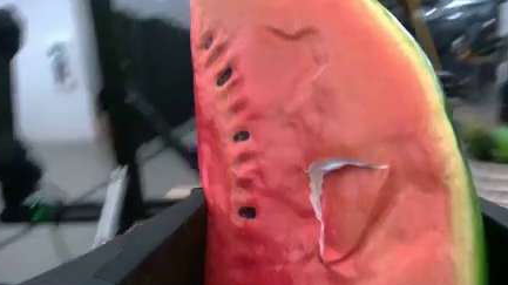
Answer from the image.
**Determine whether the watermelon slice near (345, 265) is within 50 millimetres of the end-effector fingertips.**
yes

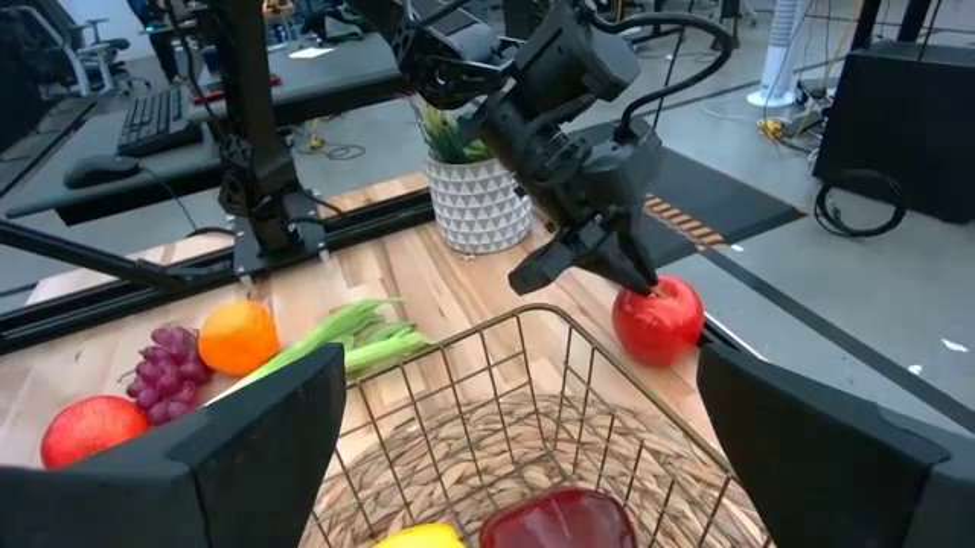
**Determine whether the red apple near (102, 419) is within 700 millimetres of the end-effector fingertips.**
yes

